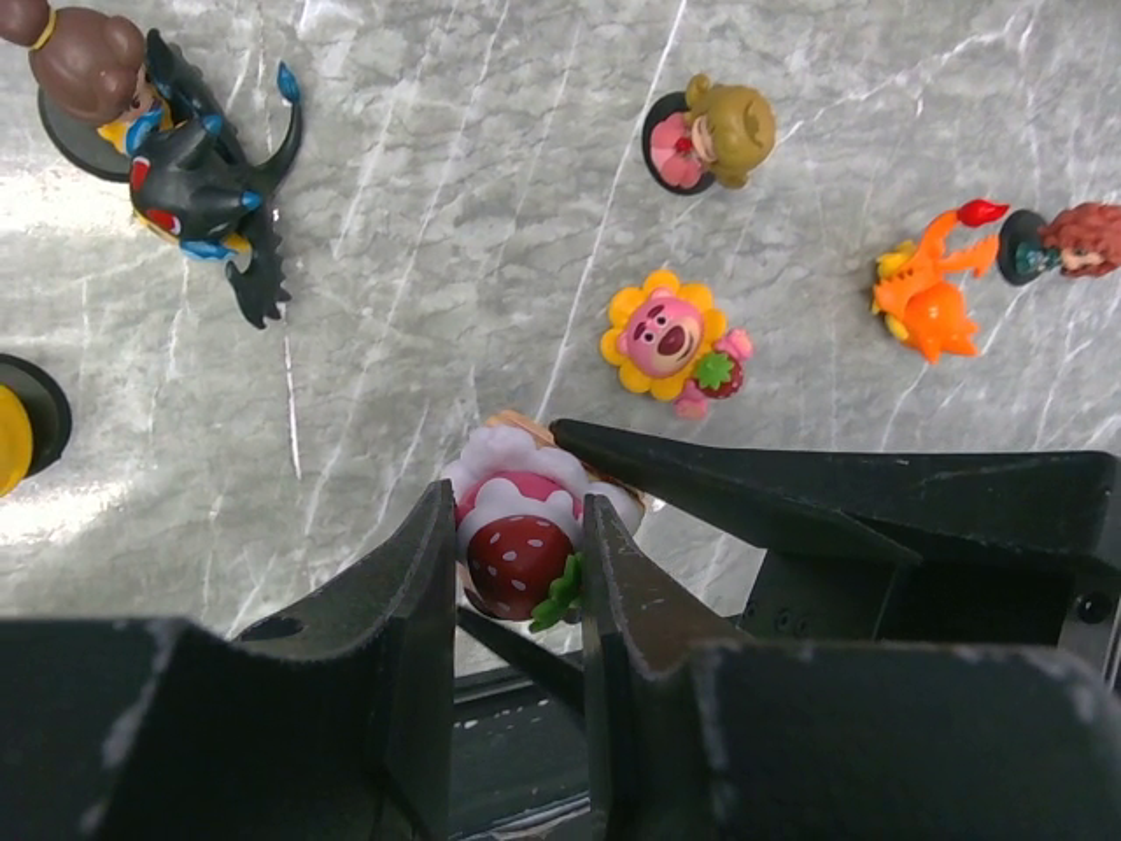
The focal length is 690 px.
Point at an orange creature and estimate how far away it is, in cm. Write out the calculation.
Pixel: (920, 305)
Edges: (917, 349), (947, 212)
Size in pixels = √((947 − 917)² + (349 − 212)²) = 140 px
Physical size ≈ 7.1 cm
Depth = focal length × physical size ÷ size in pixels = 690 × 7.1 ÷ 140 = 35.0 cm
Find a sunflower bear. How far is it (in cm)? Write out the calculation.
Pixel: (671, 346)
Edges: (625, 288), (717, 398)
Size in pixels = √((717 − 625)² + (398 − 288)²) = 143 px
Physical size ≈ 6.7 cm
Depth = focal length × physical size ÷ size in pixels = 690 × 6.7 ÷ 143 = 32.3 cm
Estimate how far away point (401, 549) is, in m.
0.104
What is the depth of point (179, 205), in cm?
20.4
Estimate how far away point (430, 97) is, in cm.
28.0
